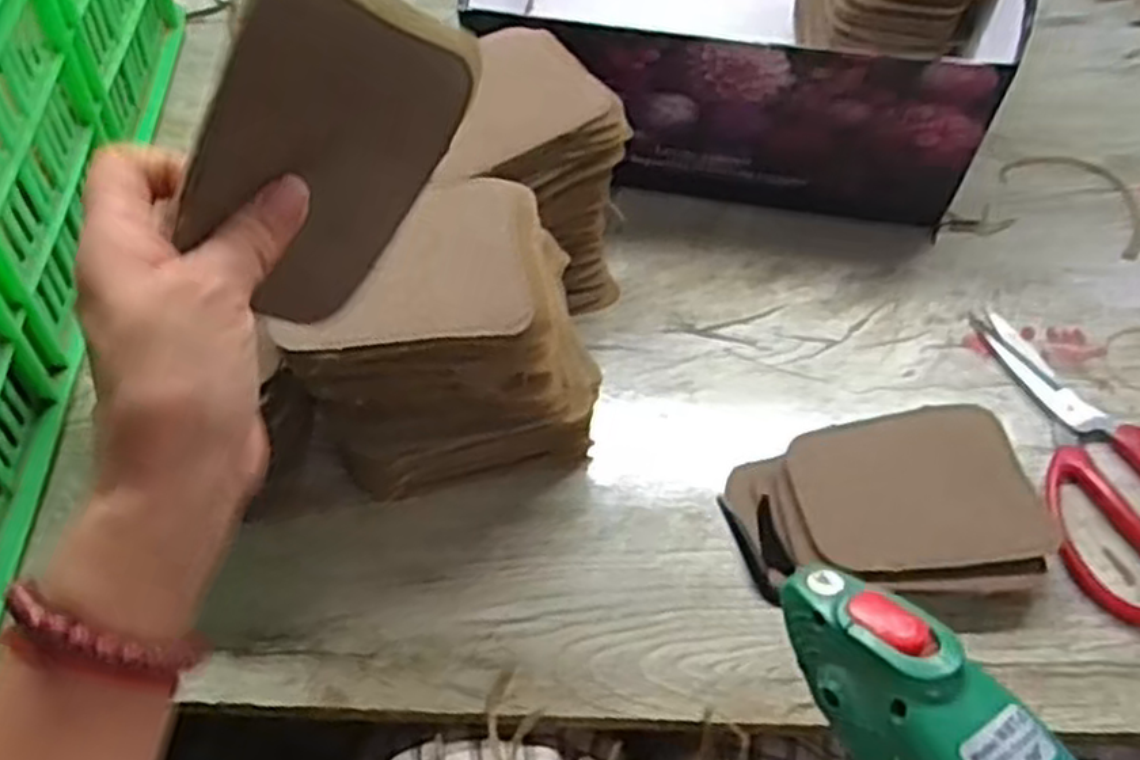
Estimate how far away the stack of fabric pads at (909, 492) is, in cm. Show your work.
Edge pixels: (722, 512), (1043, 498)
Actual span ≈ 15.6 cm
Span in the image = √((1043 − 722)² + (512 − 498)²) = 321 px
Focal length ≈ 990 px
Distance = focal length × actual span / span in the image = 990 × 15.6 / 321 = 48.1 cm
